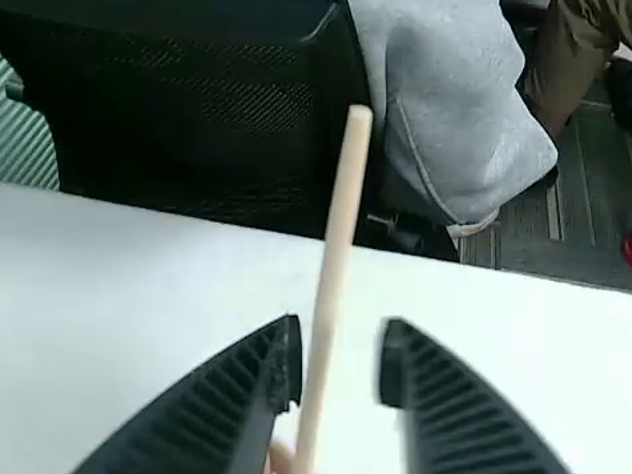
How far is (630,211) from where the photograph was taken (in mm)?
1433

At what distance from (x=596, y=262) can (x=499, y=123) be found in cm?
100.9

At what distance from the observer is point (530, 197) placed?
1.458 m

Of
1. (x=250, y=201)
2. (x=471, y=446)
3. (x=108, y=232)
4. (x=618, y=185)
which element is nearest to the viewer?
(x=471, y=446)

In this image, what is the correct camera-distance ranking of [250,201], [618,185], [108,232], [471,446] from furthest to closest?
[618,185]
[250,201]
[108,232]
[471,446]

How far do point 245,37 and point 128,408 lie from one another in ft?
0.765

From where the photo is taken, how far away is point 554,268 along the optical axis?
4.297 ft

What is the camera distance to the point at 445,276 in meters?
0.431

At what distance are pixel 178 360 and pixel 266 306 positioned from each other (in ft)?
0.232

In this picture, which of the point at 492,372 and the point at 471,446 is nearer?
the point at 471,446

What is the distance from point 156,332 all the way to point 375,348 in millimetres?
151

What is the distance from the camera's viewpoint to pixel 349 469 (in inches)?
13.86

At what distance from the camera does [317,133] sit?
1.607ft

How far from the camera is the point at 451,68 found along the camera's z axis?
407 mm

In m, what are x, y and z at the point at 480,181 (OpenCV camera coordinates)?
(0.133, -0.045, 0.480)

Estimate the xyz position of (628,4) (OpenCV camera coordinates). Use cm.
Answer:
(51.4, -38.2, 97.7)

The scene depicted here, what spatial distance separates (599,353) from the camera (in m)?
0.387

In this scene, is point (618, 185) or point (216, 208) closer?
point (216, 208)

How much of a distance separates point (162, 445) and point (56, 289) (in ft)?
1.260

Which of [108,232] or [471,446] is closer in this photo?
[471,446]

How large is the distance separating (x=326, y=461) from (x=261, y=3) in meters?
0.268

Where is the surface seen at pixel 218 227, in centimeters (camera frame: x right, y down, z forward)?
(-7.8, -0.8, 48.4)

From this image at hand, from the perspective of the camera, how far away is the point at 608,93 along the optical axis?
1.724 m
